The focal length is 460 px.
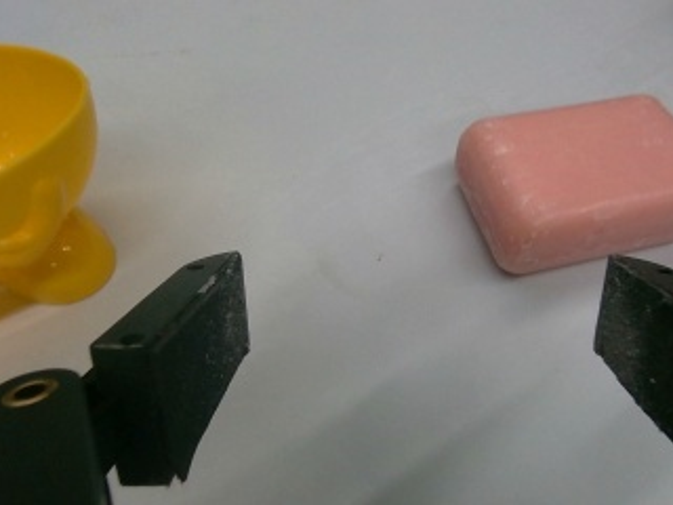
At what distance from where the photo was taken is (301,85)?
0.212m

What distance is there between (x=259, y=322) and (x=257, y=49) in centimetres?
14.8

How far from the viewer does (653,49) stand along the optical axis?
216 mm

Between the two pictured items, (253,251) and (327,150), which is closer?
(253,251)

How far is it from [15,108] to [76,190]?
0.042 meters

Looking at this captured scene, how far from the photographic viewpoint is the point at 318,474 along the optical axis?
0.121 m

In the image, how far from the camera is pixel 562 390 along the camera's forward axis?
0.128m

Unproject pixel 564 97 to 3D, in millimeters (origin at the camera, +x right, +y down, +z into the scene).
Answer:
(104, -71, 199)

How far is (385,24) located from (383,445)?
206 mm

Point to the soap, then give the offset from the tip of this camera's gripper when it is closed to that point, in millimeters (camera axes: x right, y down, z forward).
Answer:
[592,179], offset (59, -30, 22)

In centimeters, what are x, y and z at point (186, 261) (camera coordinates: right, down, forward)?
(-5.1, 0.3, 16.1)

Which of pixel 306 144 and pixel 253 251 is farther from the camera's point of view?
pixel 306 144

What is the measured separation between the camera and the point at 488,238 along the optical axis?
0.148 metres

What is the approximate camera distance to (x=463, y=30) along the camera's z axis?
0.231 metres

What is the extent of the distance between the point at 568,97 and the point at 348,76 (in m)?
0.102

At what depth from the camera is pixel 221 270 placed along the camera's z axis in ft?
0.278

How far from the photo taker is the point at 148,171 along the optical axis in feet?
0.611

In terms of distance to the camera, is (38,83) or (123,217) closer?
(38,83)
